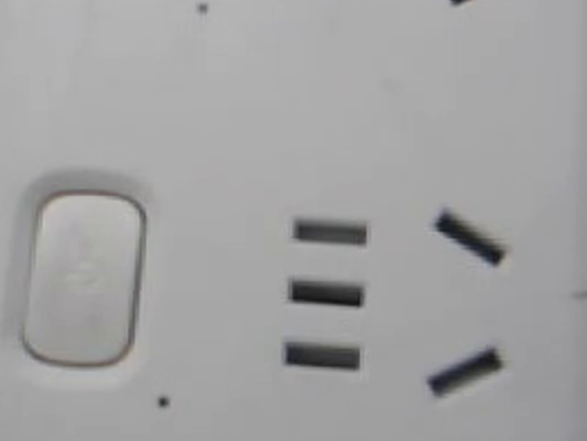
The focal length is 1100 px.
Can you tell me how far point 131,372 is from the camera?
0.10 meters

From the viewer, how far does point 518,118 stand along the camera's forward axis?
0.11 metres

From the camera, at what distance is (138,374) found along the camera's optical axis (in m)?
0.10

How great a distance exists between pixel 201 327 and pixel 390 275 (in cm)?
1.9

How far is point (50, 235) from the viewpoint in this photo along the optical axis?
10.9 cm

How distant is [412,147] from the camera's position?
0.11 meters

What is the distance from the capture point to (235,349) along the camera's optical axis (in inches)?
4.14

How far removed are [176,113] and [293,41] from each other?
1.4cm

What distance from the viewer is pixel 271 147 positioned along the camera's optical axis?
0.11m

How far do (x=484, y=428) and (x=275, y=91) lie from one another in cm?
3.9

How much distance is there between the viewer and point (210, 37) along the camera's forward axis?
4.46 inches

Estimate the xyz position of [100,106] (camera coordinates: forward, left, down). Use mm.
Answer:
(111, 20, -12)

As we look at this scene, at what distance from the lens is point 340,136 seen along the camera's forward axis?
4.36 inches

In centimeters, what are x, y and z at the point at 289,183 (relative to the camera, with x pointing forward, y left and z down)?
(10.9, 0.0, -0.4)

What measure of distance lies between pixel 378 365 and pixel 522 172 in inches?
0.96

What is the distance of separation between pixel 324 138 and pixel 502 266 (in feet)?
0.07

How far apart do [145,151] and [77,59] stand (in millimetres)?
12

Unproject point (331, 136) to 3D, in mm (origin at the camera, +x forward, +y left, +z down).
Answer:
(111, -4, -8)
